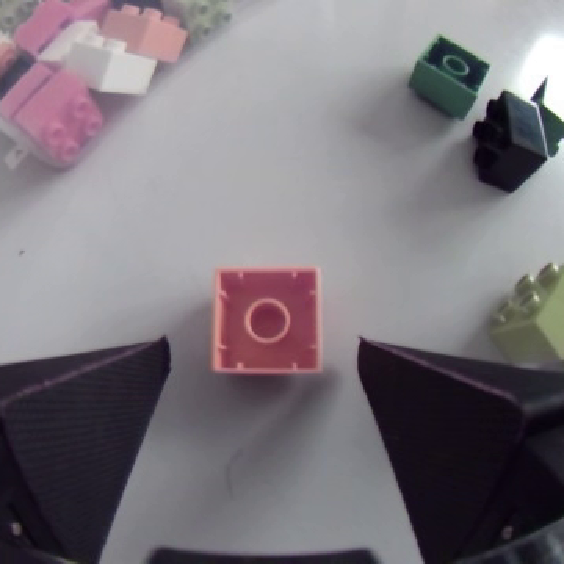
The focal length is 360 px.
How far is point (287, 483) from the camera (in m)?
0.106
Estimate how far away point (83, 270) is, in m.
0.134
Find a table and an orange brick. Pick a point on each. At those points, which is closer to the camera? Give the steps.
Table: at (90, 235), depth ≈ 13.9 cm
Orange brick: at (265, 320), depth ≈ 10.5 cm
Depths: 10.5 < 13.9
Closer to the camera: orange brick
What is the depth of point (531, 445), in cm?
3.8
